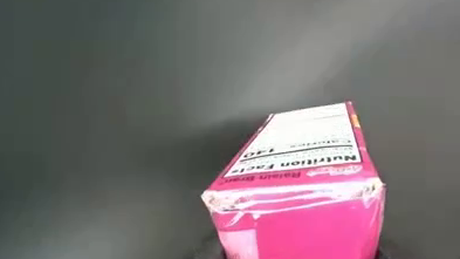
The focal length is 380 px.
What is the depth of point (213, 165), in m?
0.273
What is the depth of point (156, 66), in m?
0.255
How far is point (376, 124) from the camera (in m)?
0.293
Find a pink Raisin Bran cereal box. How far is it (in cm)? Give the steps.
Pixel: (295, 197)
Edges: (225, 249), (376, 244)
Size in the image = sqrt((376 - 225)^2 + (249 - 244)^2) = 151 px
True size ≈ 3.5 cm
Depth = focal length * true size / size in the image = 380 * 3.5 / 151 = 8.8 cm
